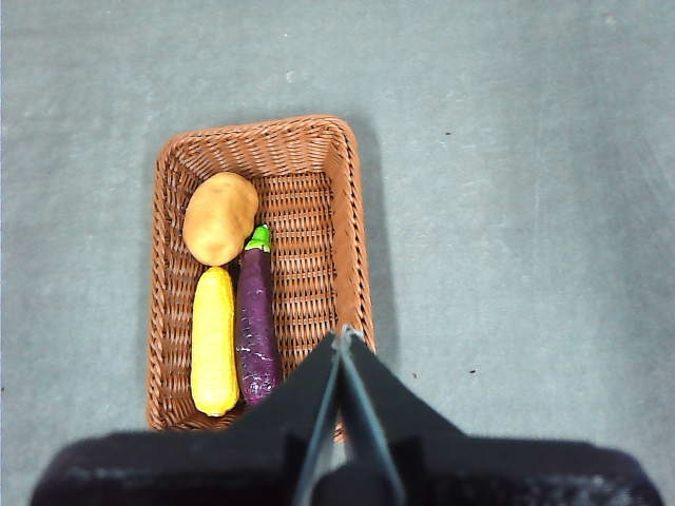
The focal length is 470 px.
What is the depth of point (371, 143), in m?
0.515
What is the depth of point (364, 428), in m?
0.092
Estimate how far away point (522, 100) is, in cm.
51.1
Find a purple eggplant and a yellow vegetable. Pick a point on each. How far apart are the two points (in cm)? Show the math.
Purple eggplant: at (255, 322), depth ≈ 42.1 cm
Yellow vegetable: at (213, 339), depth ≈ 41.9 cm
Offset in the image plane ≈ 4.0 cm
Depth offset = 42.1 - 41.9 = 0.2 cm
Total distance = sqrt(offset in the image plane^2 + depth offset^2) = sqrt(4.0^2 + 0.2^2) = 4.0 cm
